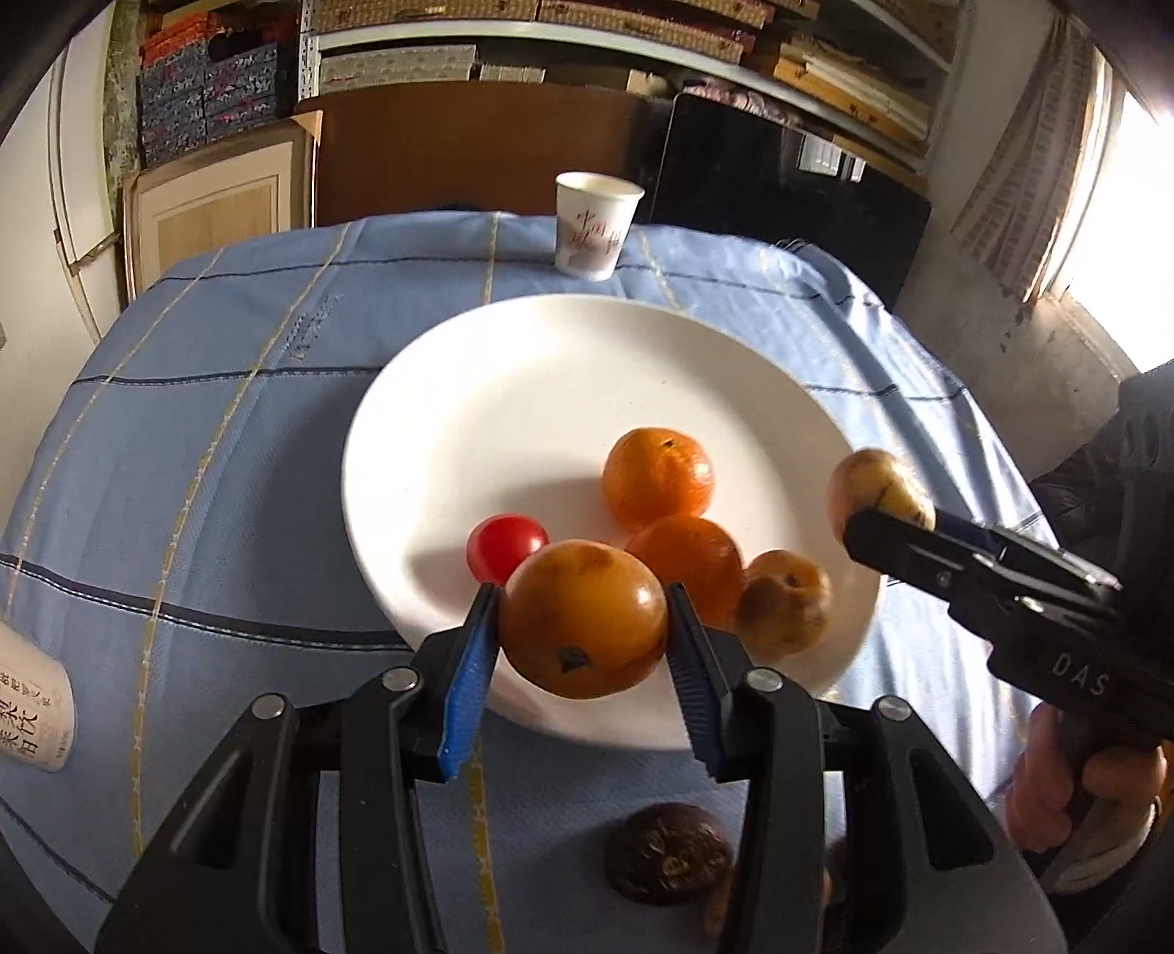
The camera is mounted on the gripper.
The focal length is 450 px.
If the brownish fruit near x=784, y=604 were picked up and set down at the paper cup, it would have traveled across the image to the left.
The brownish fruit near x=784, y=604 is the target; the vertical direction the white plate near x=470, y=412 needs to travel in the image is down.
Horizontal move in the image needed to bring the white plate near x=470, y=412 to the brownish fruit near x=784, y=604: right.
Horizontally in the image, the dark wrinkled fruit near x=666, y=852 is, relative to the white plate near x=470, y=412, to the right.
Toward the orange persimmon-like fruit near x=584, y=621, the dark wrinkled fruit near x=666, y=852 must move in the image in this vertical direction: up.
